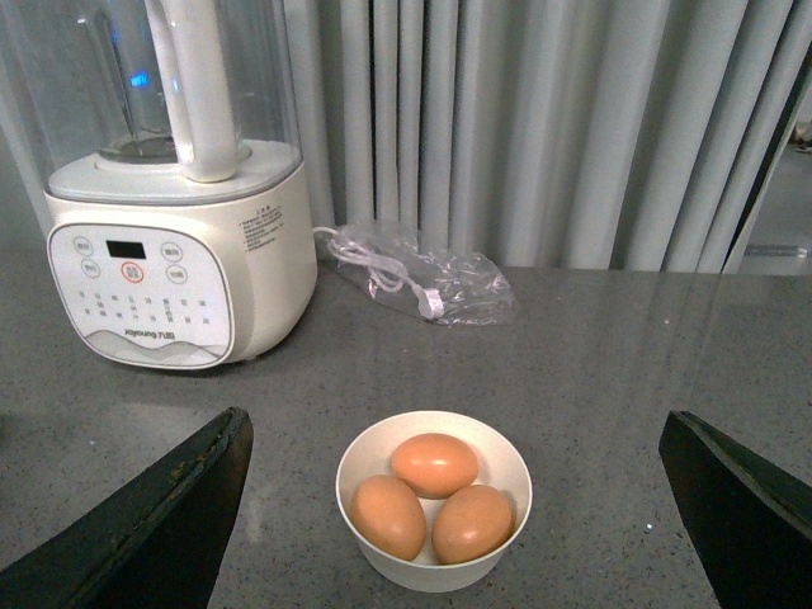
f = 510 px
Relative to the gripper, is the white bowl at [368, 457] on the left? yes
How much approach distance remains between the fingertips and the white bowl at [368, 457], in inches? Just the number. 6.6
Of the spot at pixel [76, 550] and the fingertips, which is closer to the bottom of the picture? the spot at pixel [76, 550]
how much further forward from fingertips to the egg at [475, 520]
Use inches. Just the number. 4.3
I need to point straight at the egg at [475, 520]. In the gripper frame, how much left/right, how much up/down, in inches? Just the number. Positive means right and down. (1.2, 6.8)
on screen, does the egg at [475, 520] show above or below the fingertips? below
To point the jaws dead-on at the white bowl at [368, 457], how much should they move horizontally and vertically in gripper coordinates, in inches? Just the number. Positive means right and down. (-1.3, 7.2)
